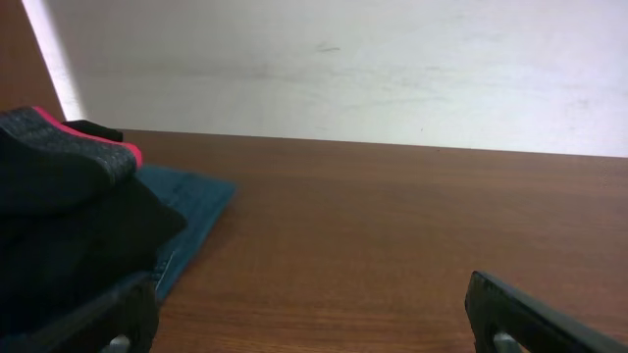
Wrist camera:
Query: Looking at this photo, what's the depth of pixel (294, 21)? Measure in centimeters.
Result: The depth is 54.1 centimeters.
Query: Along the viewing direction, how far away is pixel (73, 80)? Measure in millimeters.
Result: Somewhere near 638 millimeters.
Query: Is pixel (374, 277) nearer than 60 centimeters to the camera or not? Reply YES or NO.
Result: YES
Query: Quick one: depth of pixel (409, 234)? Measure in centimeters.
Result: 38.7 centimeters from the camera.
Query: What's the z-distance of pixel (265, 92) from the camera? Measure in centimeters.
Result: 60.7 centimeters.
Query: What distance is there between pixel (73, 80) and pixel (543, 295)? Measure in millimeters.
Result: I'd say 845 millimeters.
